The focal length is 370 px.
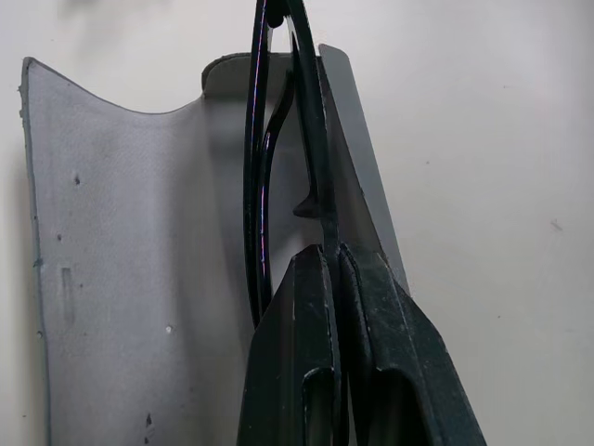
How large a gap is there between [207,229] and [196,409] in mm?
58

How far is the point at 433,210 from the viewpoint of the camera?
15.3 centimetres

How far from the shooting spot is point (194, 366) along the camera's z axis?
0.382 feet

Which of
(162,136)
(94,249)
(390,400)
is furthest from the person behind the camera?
(162,136)

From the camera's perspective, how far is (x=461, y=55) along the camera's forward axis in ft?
0.557

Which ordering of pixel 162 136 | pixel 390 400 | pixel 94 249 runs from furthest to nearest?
1. pixel 162 136
2. pixel 94 249
3. pixel 390 400

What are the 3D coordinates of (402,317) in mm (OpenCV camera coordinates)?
(19, 17, 67)

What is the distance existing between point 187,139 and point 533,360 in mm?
159

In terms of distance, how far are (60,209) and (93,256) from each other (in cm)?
1.6

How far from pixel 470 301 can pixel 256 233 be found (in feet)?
0.304

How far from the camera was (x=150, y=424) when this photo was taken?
0.108m

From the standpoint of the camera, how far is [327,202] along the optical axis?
0.094 metres

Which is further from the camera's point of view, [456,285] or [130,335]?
[456,285]

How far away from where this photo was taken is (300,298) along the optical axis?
7.0 centimetres

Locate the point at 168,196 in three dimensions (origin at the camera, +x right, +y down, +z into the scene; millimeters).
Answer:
(-47, -11, 134)

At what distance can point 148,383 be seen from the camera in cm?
11.2

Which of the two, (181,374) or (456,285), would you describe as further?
(456,285)

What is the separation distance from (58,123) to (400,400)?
11.6 centimetres

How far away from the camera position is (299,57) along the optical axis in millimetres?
100

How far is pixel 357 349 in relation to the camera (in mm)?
65

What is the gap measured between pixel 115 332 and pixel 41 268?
29mm

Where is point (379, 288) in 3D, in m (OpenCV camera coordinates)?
(0.016, 0.012, 0.072)

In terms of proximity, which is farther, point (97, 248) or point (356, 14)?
point (356, 14)
